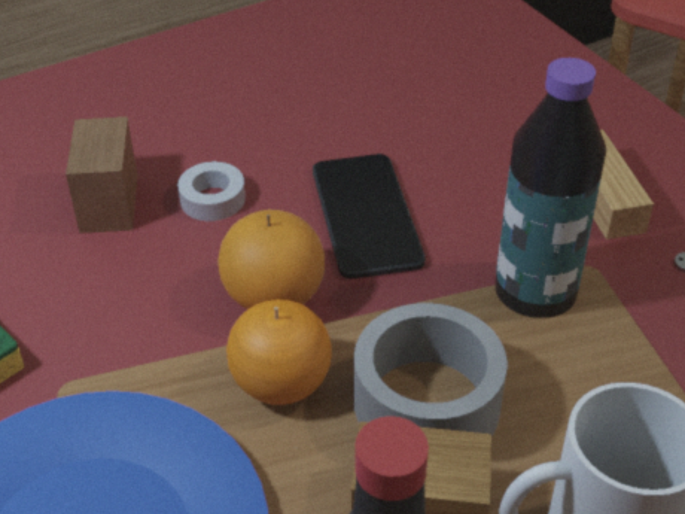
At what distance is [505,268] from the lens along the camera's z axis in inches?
31.52

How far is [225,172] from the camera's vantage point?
91.2 centimetres

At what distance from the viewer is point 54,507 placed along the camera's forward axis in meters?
0.69

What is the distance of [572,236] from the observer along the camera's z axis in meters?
0.76

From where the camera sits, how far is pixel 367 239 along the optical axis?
34.10 inches

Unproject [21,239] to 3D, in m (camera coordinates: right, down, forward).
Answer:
(-0.266, -0.015, 0.880)

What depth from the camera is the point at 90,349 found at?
31.22 inches

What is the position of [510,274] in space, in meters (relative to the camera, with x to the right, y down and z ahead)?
(0.123, 0.013, 0.798)

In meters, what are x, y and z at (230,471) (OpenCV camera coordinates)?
(-0.073, 0.139, 0.698)

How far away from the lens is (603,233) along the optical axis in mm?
879

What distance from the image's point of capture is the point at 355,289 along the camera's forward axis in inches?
32.94

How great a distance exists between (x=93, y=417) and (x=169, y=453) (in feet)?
0.20

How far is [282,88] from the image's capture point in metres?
1.03
